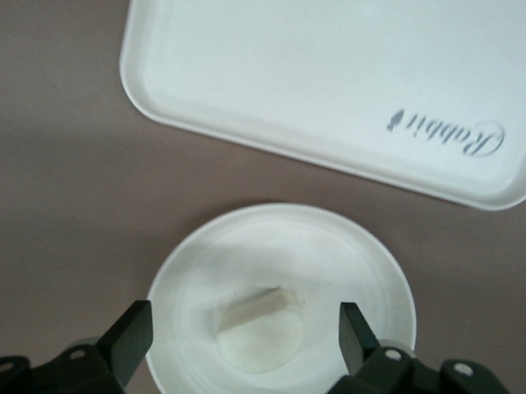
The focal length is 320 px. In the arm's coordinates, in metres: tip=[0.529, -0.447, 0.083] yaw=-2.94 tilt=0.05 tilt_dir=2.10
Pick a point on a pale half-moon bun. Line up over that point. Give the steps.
Pale half-moon bun: at (262, 335)
Spot straight below the gripper: (250, 267)
Offset right in the picture ≈ 0.009 m
Offset up in the picture ≈ -0.037 m
Picture right, in the arm's axes = (cos(yaw), sin(yaw)) = (cos(-2.94), sin(-2.94)) = (-0.980, -0.200)
Picture up, in the arm's axes = (-sin(yaw), cos(yaw)) = (0.200, -0.980)
Move = offset right · picture right + offset up · picture up = 0.009 · (-0.980, -0.200) + (-0.037) · (0.200, -0.980) = (-0.016, 0.034) m
Goal = tip + move = (0.529, -0.447) + (-0.016, 0.034) = (0.513, -0.413) m
Distance to move = √((-0.016)² + 0.034²) = 0.038 m
Already lined up (within 0.02 m)? 0.038 ≥ 0.02, so no
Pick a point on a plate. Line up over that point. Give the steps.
Plate: at (190, 263)
Spot straight below the gripper: (250, 267)
Offset right in the picture ≈ -0.043 m
Offset up in the picture ≈ 0.008 m
Picture right, in the arm's axes = (cos(yaw), sin(yaw)) = (cos(-2.94), sin(-2.94)) = (-0.980, -0.200)
Picture up, in the arm's axes = (-sin(yaw), cos(yaw)) = (0.200, -0.980)
Move = offset right · picture right + offset up · picture up = -0.043 · (-0.980, -0.200) + 0.008 · (0.200, -0.980) = (0.044, 0.001) m
Goal = tip + move = (0.529, -0.447) + (0.044, 0.001) = (0.573, -0.446) m
Distance to move = √(0.044² + 0.001²) = 0.044 m
Already lined up (within 0.02 m)? 0.044 ≥ 0.02, so no
